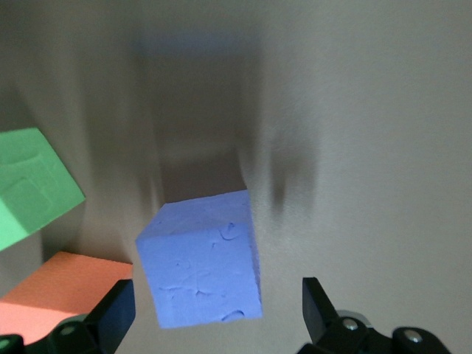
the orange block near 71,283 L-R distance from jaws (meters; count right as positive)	-0.100
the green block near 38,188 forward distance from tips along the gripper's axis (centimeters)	1.7
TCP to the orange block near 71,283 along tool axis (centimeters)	2.4
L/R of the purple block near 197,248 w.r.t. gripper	left
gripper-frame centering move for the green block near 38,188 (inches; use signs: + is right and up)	-4.4, 2.0
